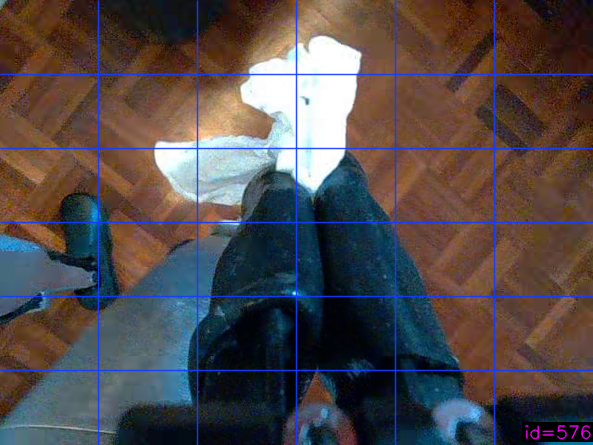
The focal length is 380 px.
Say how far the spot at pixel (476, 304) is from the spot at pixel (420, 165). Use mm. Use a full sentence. The distance of the spot at pixel (476, 304) from the spot at pixel (420, 165) is about 297 millimetres.
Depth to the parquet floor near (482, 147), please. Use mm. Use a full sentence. Relative to the camera, the parquet floor near (482, 147) sits at a depth of 679 millimetres.
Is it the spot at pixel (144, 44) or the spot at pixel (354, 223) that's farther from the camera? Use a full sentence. Ranking the spot at pixel (144, 44) and the spot at pixel (354, 223) by depth, the farther comes out as the spot at pixel (144, 44).
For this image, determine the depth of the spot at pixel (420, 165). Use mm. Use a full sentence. From where the picture was taken, the spot at pixel (420, 165) is about 673 millimetres away.
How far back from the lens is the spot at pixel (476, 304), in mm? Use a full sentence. Seen from the camera, the spot at pixel (476, 304) lies at a depth of 724 millimetres.
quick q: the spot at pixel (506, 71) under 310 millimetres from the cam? no
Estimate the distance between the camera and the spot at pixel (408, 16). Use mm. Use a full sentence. The spot at pixel (408, 16) has a depth from the camera of 628 millimetres.
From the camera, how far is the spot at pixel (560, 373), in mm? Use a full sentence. The spot at pixel (560, 373) appears at a camera distance of 754 millimetres.
